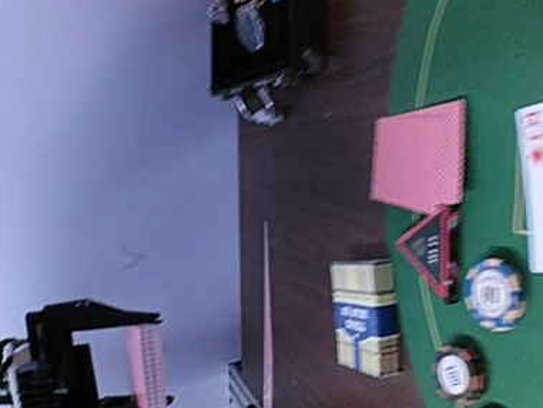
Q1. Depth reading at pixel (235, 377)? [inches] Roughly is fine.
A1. The depth at pixel (235, 377) is 31 inches.

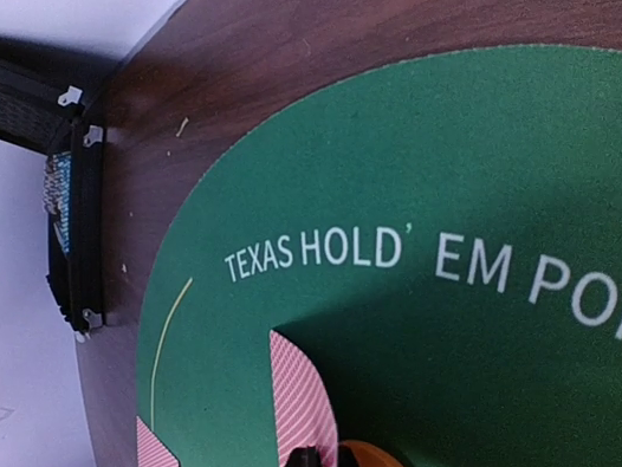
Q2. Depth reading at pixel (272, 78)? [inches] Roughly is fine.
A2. The depth at pixel (272, 78) is 6 inches.

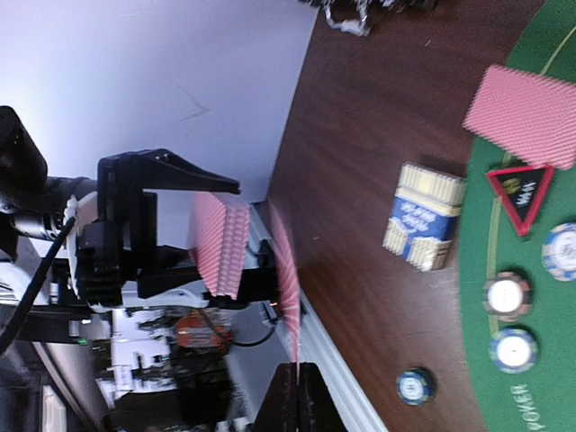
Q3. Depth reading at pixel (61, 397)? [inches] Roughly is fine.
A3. The depth at pixel (61, 397) is 107 inches.

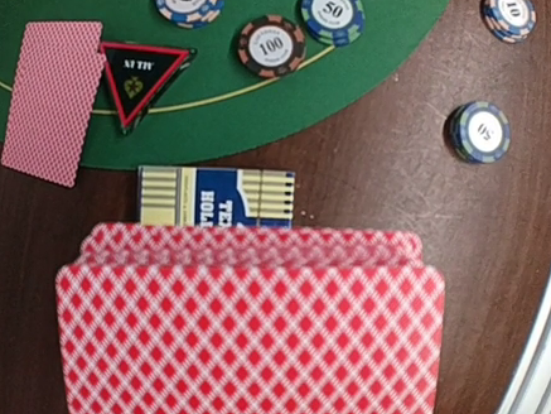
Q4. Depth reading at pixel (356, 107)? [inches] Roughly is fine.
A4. The depth at pixel (356, 107) is 10 inches.

